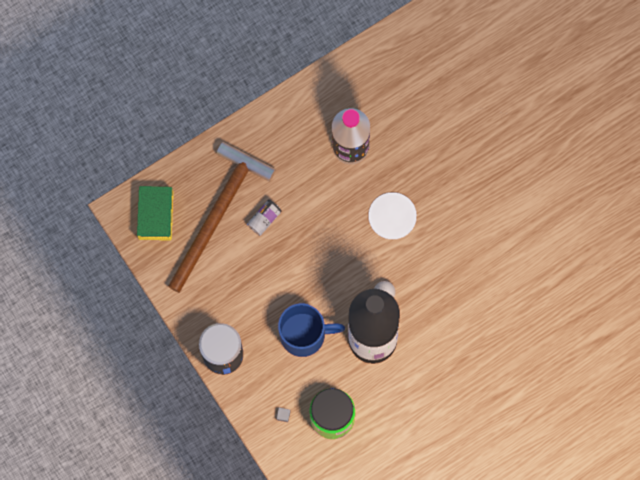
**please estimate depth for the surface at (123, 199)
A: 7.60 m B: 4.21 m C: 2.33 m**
B: 4.21 m

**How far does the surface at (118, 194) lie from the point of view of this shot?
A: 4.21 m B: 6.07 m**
A: 4.21 m

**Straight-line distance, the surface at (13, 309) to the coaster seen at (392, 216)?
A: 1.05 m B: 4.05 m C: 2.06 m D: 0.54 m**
A: 1.05 m

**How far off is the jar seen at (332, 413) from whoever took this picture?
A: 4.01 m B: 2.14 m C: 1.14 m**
A: 4.01 m

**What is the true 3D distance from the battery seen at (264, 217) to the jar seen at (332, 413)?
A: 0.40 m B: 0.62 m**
A: 0.40 m

